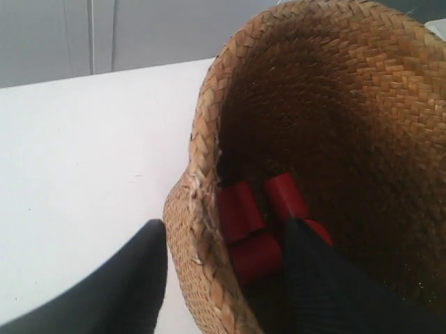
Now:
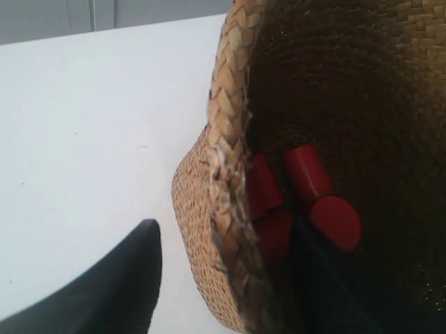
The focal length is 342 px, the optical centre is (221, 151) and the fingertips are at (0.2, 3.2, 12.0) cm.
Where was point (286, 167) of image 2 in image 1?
[267, 194]
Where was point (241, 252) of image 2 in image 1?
[211, 250]
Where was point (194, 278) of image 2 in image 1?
[183, 294]
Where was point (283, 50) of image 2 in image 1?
[257, 96]
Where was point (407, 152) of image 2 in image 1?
[369, 180]
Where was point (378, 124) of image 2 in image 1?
[343, 155]
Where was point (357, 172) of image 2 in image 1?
[329, 198]
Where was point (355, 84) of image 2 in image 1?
[321, 122]
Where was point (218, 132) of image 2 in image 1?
[195, 164]
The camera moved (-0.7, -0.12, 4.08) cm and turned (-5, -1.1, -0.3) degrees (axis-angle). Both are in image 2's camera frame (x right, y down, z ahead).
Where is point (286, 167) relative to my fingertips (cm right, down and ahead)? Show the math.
Same point in image 1: (267, 194)
Lens distortion: small
Corrected for the turn = (267, 194) rotated by (5, 1.1, 0.3) degrees = (273, 164)
Shift in x = 273 - 286 = -13 px
Pixels from centre = 273 - 221 = 52 px
Depth = (focal length * move right - pixels from centre * move ahead) / shift = (342 * (-0.7) - 52 * 4.08) / (-13) = (-239.4 - 212.16) / (-13) = -451.56 / (-13) = 34.7 cm
Right of the camera = (x - centre x) * depth / focal length = (286 - 221) * 34.7 / 342 = 6.6 cm
Down from the camera = (y - centre y) * depth / focal length = (167 - 151) * 34.7 / 342 = 1.6 cm
From the fingertips = (right, down, depth) - fingertips = (6.6, 1.6, 34.7) - (0.2, 3.2, 12.0) = (6.4, -1.6, 22.7) cm
Would the fingertips close on that exact spot? no
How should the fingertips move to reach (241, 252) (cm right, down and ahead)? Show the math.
Same point in image 1: (211, 250)
Lens distortion: small
Corrected for the turn = (211, 250) rotated by (5, 1.1, 0.3) degrees = (217, 218)
Shift in y = 218 - 252 = -34 px
Pixels from centre = 218 - 151 = 67 px
Depth = (focal length * move down - pixels from centre * move ahead) / shift = (342 * (-0.12) - 67 * 4.08) / (-34) = (-41.04 - 273.36) / (-34) = -314.4 / (-34) = 9.2 cm
Right of the camera = (x - centre x) * depth / focal length = (241 - 221) * 9.2 / 342 = 0.5 cm
Down from the camera = (y - centre y) * depth / focal length = (252 - 151) * 9.2 / 342 = 2.7 cm
From the fingertips = (right, down, depth) - fingertips = (0.5, 2.7, 9.2) - (0.2, 3.2, 12.0) = (0.3, -0.5, -2.8) cm
Would the fingertips close on that exact spot? maybe
